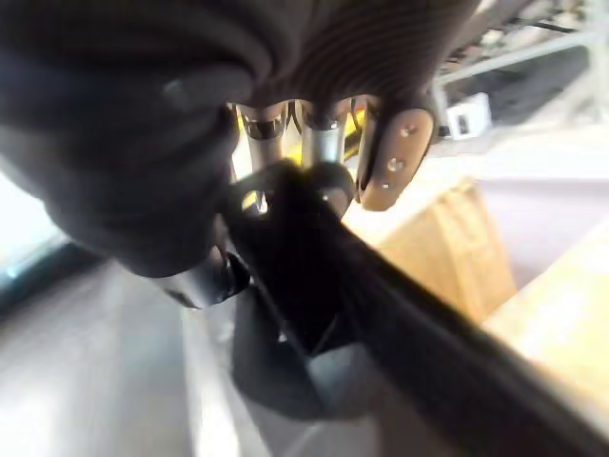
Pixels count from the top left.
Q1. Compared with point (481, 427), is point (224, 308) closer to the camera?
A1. No.

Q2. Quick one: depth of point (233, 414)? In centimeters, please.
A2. 11.5

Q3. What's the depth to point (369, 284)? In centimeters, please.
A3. 6.5

